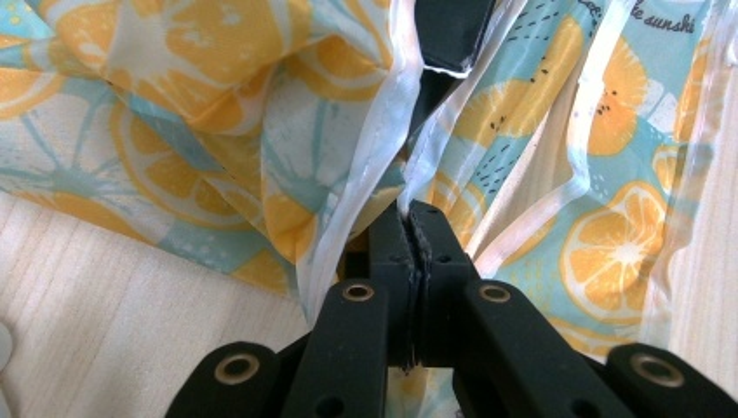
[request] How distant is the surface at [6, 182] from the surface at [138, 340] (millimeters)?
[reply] around 53 millimetres
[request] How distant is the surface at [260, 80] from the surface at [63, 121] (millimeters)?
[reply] around 56 millimetres
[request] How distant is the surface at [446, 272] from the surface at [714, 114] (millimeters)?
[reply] around 144 millimetres
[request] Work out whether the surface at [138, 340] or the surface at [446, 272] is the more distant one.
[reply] the surface at [138, 340]
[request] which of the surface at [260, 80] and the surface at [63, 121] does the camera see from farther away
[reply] the surface at [63, 121]
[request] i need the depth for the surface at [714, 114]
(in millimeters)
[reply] around 144 millimetres
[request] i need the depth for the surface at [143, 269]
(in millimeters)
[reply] around 103 millimetres
